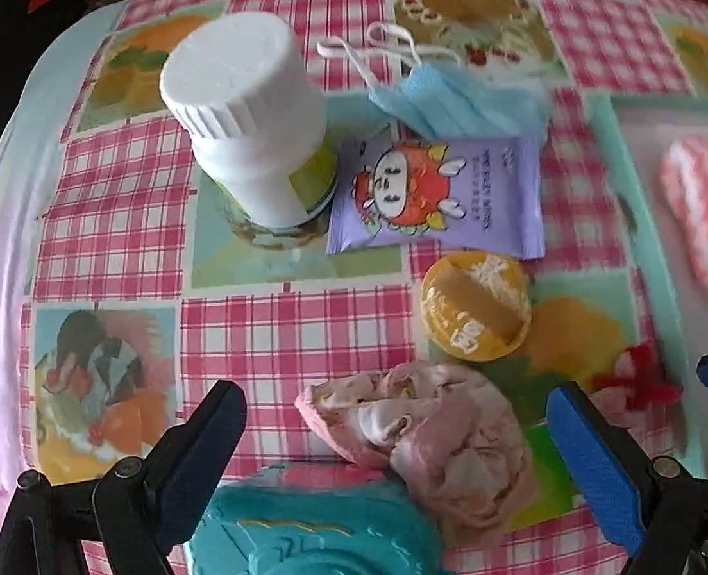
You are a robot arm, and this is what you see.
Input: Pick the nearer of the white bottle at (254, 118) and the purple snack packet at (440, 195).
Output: white bottle
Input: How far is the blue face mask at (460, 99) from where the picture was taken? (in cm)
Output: 18.7
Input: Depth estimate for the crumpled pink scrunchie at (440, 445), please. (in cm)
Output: 12.7
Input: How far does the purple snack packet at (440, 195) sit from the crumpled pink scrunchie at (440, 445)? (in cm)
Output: 10.8
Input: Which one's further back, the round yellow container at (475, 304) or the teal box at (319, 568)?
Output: round yellow container
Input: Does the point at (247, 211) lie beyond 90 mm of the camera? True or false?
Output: true
